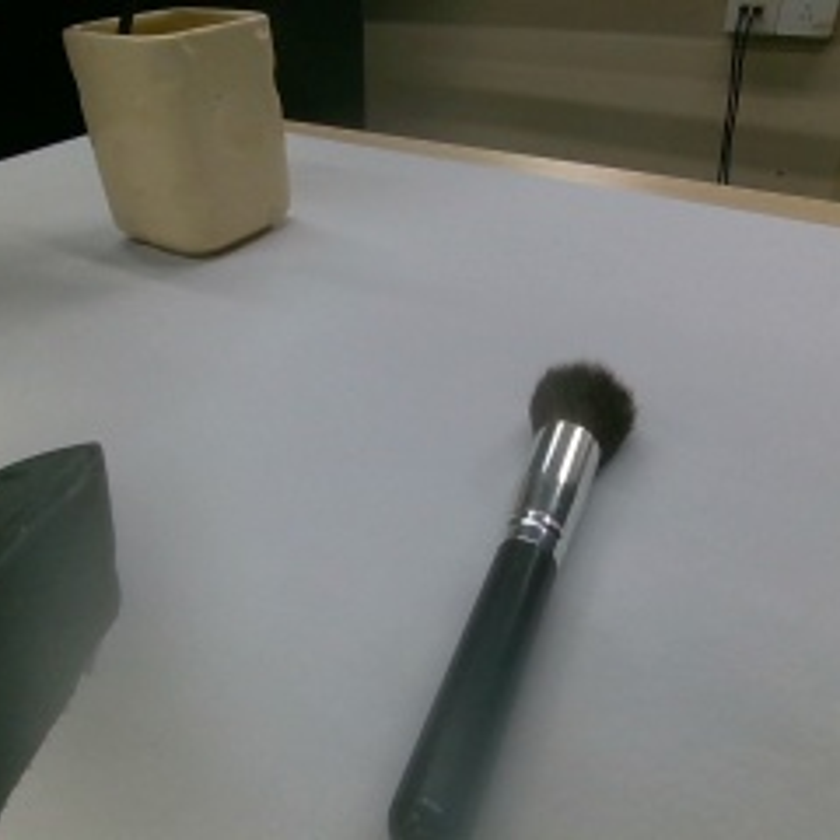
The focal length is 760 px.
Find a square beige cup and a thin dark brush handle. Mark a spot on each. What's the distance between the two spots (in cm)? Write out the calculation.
Square beige cup: pixel (180, 96), depth ≈ 35.4 cm
Thin dark brush handle: pixel (446, 775), depth ≈ 15.2 cm
Gap in the image plane ≈ 25.0 cm
Depth gap = 35.4 - 15.2 = 20.2 cm
Distance = sqrt(gap in the image plane^2 + depth gap^2) = sqrt(25.0^2 + 20.2^2) = 32.1 cm
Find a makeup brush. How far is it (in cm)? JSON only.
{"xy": [579, 397], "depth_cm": 23.9}
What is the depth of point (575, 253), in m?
0.39
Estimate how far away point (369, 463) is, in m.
0.26
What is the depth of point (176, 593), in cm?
21.2
